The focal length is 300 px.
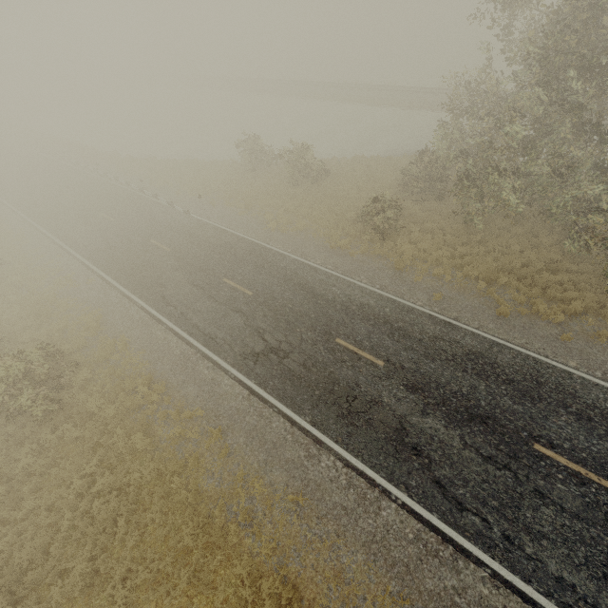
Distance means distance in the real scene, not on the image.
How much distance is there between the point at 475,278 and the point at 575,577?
36.5 feet

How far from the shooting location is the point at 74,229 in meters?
22.6

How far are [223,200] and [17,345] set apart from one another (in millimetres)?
15385

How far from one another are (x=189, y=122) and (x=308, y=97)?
1680 centimetres

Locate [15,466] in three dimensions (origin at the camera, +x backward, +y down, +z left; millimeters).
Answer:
(-10867, 5824, 10307)

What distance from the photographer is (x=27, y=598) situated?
28.5ft

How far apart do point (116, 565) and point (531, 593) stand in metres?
11.0

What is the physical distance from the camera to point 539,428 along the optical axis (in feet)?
32.1

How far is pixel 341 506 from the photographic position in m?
9.18

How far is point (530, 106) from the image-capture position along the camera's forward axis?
1207 centimetres

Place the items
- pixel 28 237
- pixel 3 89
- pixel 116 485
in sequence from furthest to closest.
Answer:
pixel 3 89, pixel 28 237, pixel 116 485

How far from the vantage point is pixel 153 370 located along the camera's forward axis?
43.8ft

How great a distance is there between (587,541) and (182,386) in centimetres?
1355

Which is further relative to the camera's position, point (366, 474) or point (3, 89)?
point (3, 89)

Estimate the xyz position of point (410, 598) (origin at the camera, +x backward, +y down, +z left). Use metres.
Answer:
(-7.70, 7.45, -2.71)

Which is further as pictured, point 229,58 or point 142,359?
point 229,58

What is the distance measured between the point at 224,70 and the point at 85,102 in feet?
93.2

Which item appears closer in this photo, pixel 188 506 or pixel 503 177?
pixel 188 506

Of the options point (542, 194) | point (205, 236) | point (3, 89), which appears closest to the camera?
point (542, 194)

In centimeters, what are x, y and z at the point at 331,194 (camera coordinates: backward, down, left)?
(-2194, -792, -195)
